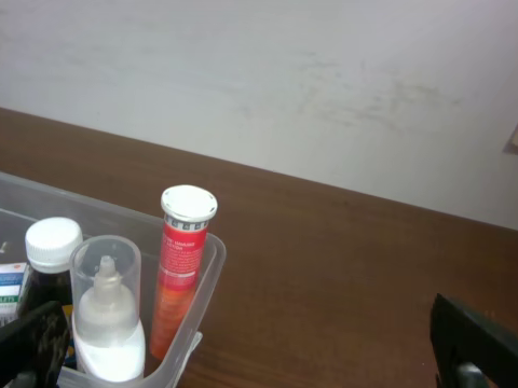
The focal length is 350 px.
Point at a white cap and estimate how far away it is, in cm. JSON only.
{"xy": [55, 235], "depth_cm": 20.7}
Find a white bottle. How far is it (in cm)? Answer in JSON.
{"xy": [107, 327], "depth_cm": 16.2}
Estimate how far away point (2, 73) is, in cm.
65.1
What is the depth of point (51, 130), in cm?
62.9
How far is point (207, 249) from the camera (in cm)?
25.1
